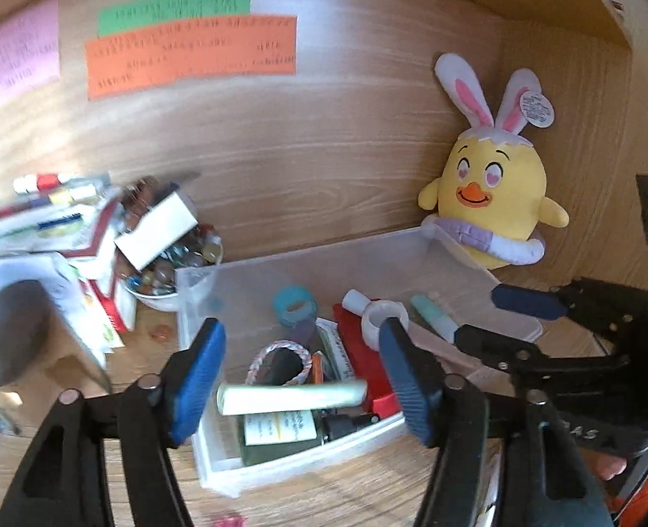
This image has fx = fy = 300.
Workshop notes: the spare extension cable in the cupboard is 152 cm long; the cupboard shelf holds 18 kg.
[request] How far does the teal tape roll near (x=296, y=304) sit from the red packet near (x=358, y=345)?
[reply] about 2.6 inches
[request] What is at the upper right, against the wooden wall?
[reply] It is a plush chick toy with bunny ears.
[request] How much more depth does the red packet near (x=358, y=345) have than the green bottle near (x=280, y=432)?
[reply] about 3.5 inches
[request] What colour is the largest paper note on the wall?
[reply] The largest note is orange.
[request] Tell me: the pale yellow-green tube near (x=290, y=396) or the surface at (x=270, y=41), which is nearer the camera?
[reply] the pale yellow-green tube near (x=290, y=396)
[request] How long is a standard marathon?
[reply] About 42.2 km
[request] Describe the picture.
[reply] Black and blue gripper jaws reach towards a clear plastic bin of small items on a wooden surface, with a plush toy behind it, a cluttered pile to the left and paper notes on the wall.
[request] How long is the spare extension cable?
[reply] 152 cm
